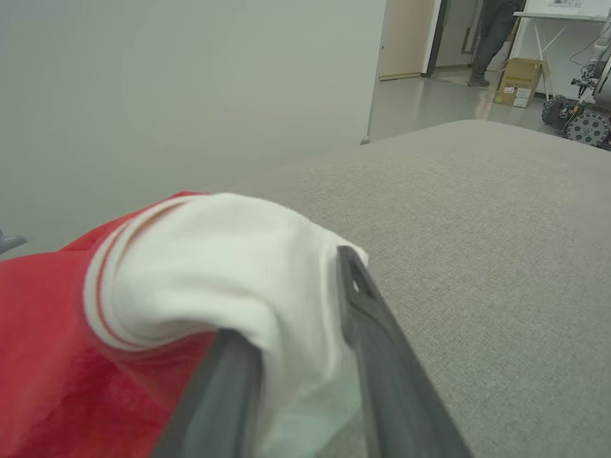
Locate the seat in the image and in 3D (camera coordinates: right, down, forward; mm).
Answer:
[527, 223], at (260, -6, 368)

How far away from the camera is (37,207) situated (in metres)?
0.512

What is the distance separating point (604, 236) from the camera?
14.01 inches

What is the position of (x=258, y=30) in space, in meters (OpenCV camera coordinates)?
(-0.099, -0.413, 0.636)

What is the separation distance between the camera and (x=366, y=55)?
872 mm

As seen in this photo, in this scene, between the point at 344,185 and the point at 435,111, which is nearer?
the point at 344,185

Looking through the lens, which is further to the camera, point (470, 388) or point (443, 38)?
point (443, 38)

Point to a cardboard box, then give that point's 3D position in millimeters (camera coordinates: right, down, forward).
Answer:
(518, 83), at (1778, -1217, 2592)

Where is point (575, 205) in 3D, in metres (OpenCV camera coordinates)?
(0.355, -0.031, 0.410)

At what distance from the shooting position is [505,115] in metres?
2.521

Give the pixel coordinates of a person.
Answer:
[490,38]

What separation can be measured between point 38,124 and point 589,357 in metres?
0.722

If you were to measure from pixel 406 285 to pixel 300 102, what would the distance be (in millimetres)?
645

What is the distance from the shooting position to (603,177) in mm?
502

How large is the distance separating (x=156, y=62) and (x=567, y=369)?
26.77 inches

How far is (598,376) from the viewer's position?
214 mm

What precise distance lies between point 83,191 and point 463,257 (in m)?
0.617

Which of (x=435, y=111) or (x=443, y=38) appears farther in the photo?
(x=443, y=38)

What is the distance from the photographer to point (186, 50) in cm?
56.4

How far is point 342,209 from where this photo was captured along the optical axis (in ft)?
1.206
